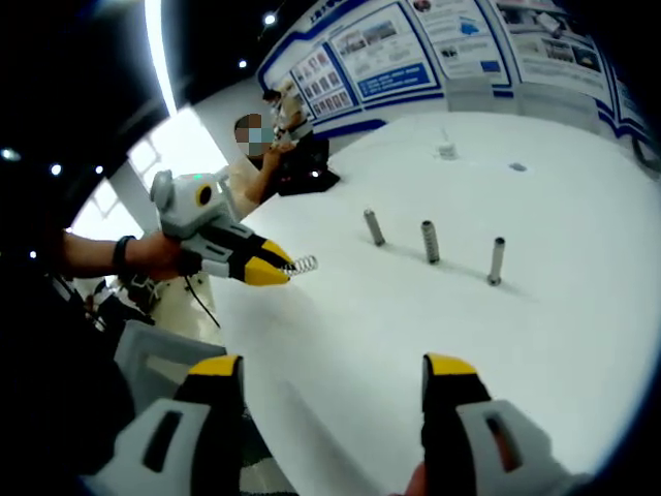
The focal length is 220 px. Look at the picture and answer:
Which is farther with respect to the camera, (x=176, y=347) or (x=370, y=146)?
(x=370, y=146)

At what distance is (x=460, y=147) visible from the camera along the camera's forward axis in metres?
0.44

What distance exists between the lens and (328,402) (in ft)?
0.57

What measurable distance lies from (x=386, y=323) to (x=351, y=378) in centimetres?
6.7

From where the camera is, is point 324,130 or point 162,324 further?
point 324,130

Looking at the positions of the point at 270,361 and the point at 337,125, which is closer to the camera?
the point at 270,361

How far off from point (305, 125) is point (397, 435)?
2.63 meters

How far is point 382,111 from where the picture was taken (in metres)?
2.19

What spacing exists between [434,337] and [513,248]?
0.15 m

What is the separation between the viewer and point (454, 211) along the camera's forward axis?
0.945 feet

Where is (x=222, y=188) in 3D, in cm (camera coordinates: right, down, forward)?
(-70.5, -42.8, 119.6)

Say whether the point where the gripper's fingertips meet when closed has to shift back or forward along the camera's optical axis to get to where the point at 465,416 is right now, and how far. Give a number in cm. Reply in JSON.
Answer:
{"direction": "back", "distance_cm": 8.0}

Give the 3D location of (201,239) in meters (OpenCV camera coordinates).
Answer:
(-0.150, -0.019, 0.213)

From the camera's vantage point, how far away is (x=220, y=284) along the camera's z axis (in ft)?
1.42

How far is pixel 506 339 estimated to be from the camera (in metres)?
0.14

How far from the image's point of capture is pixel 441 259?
0.24 m

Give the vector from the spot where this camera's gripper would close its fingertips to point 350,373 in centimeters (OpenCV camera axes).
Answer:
(1.2, 5.3, 6.4)

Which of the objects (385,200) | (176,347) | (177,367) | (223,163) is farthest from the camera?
(223,163)

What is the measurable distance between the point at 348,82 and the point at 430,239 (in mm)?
2940

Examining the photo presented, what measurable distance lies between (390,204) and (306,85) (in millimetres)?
3501

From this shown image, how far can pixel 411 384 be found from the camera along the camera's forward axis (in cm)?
15.6

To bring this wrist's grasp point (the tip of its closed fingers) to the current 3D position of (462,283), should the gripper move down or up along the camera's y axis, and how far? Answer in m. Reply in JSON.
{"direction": "up", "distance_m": 0.032}

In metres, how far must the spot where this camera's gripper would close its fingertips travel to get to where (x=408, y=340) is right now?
0.10

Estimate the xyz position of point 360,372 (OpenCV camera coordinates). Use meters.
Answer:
(0.026, 0.112, 0.186)

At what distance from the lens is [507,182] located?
0.28 metres

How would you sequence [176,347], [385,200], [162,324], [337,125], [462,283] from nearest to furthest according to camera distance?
1. [462,283]
2. [176,347]
3. [385,200]
4. [162,324]
5. [337,125]

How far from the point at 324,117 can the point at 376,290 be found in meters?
3.55
